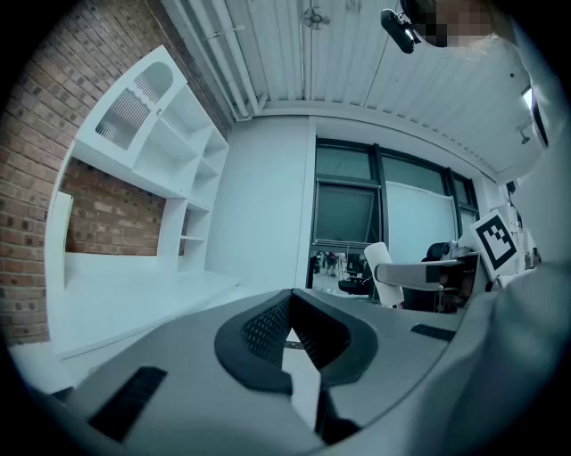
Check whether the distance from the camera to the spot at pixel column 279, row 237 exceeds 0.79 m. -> yes
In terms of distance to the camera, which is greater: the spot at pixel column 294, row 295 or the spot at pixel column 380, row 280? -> the spot at pixel column 380, row 280
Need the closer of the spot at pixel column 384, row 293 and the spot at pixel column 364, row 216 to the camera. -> the spot at pixel column 384, row 293
